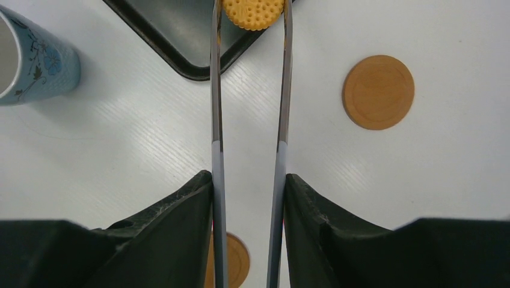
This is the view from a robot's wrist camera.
**Question:** Report fingertip-to-black tray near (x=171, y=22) range. (in centimetres)
**Answer:** 22.3

**Question:** Along the approach vector, what's the offset from the TCP to the blue cup? (in centimetres)
**Answer:** 9.5

**Question:** what's the side-to-side gap from the fingers to the blue cup
(in centimetres) Use signs: + is right.
**Answer:** -17.0

